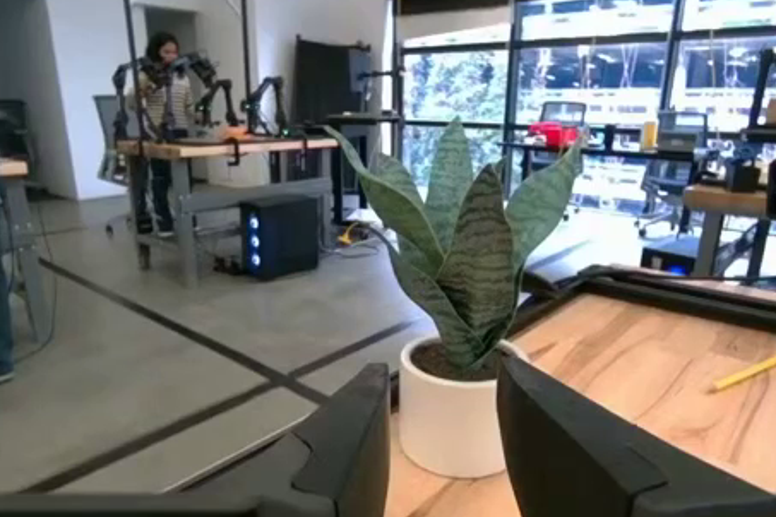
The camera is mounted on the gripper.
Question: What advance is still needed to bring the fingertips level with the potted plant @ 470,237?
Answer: 21.5 cm.

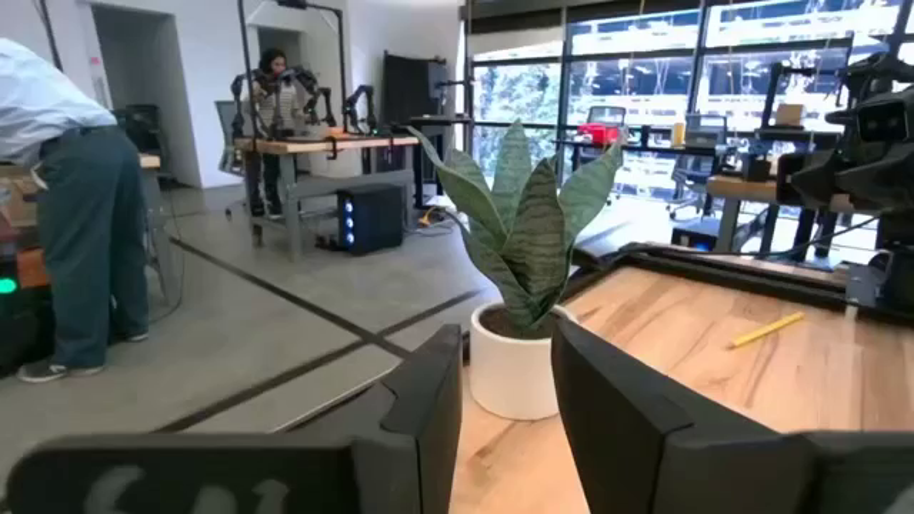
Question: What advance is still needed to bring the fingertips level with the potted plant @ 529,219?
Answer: 21.5 cm.

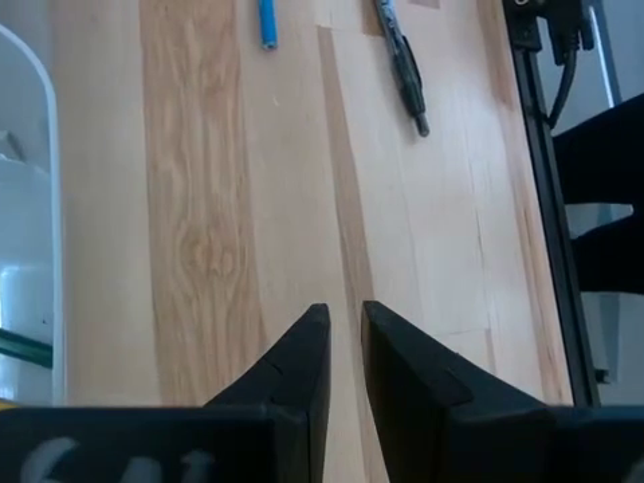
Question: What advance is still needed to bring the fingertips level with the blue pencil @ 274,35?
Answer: 14.7 cm.

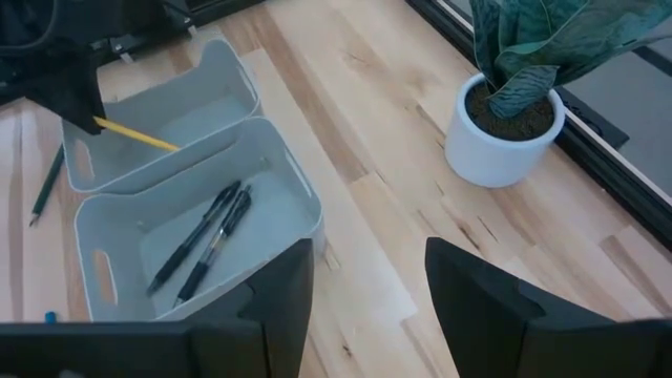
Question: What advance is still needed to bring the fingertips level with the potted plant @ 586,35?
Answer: 12.3 cm.

